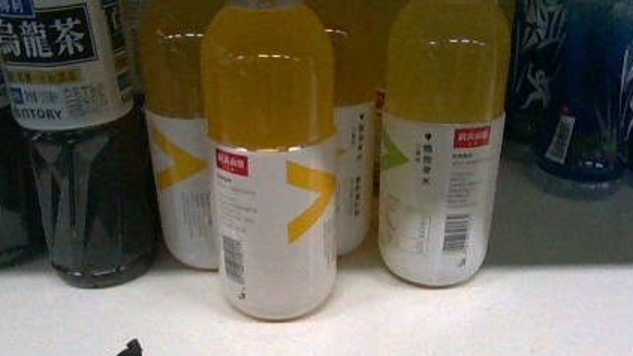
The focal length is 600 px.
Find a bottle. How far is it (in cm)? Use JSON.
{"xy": [443, 118], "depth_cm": 29.8}
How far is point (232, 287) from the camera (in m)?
0.313
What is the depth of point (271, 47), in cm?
25.8
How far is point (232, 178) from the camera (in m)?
0.279
